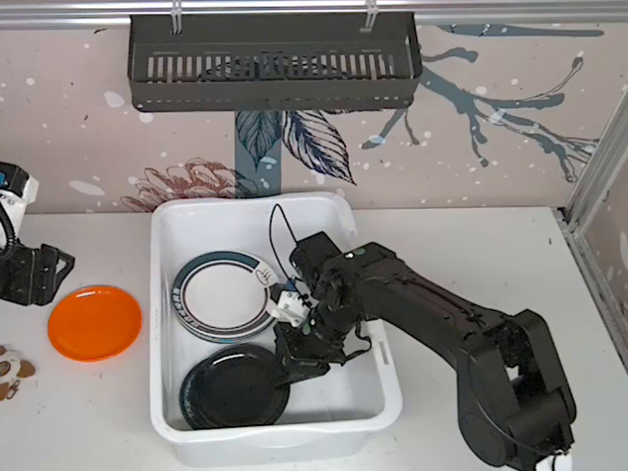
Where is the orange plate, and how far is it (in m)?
(98, 325), 1.057 m
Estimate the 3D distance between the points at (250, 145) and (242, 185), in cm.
9.4
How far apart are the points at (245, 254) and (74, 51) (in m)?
0.429
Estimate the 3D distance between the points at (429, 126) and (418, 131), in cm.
2.1
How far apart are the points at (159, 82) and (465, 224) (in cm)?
65.6
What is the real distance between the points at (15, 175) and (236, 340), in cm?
44.9
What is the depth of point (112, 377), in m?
1.017
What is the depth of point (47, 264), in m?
0.724
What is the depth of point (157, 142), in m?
1.166
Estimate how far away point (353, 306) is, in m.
0.771
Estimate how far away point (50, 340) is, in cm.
105.2
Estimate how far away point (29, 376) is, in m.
1.009
